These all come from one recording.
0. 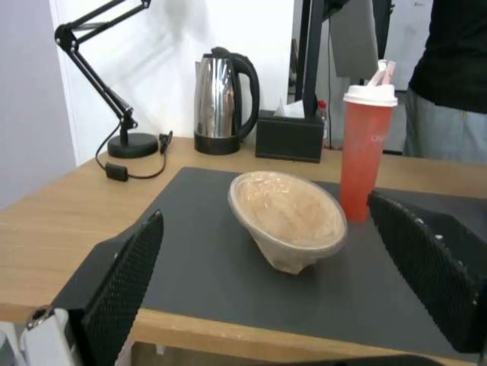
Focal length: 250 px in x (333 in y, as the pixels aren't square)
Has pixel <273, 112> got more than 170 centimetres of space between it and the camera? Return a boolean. false
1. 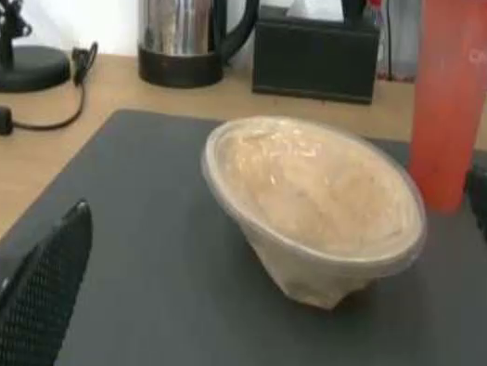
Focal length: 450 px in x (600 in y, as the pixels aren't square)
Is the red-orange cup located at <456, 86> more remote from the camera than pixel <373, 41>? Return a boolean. false
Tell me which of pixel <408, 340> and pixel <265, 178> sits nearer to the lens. pixel <408, 340>
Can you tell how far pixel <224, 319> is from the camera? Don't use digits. thirty-four centimetres
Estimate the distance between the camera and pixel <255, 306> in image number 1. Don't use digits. thirty-five centimetres
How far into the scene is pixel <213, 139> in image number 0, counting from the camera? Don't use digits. seventy-five centimetres
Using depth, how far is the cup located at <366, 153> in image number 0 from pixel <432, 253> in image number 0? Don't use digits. thirty-nine centimetres
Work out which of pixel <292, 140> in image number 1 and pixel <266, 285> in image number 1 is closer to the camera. pixel <266, 285> in image number 1
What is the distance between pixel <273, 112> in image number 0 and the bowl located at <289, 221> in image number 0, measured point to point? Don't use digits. forty-six centimetres
